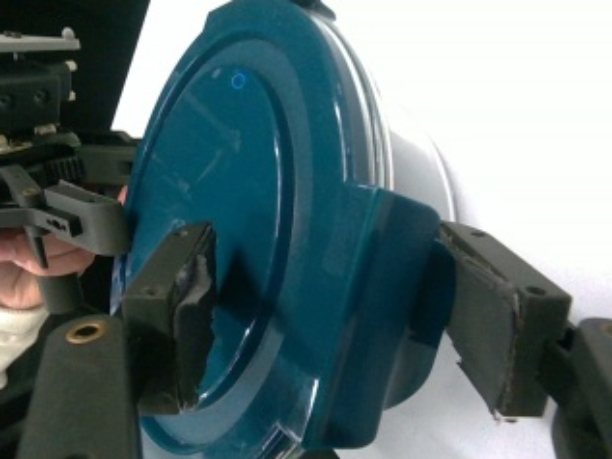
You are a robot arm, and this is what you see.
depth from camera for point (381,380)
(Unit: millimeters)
85 millimeters.
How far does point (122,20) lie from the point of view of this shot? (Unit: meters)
1.043 meters.
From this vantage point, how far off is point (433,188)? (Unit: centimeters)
14.8 centimeters.
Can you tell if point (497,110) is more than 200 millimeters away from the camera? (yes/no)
No.
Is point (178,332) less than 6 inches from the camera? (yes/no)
Yes.
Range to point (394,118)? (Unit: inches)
6.6 inches.
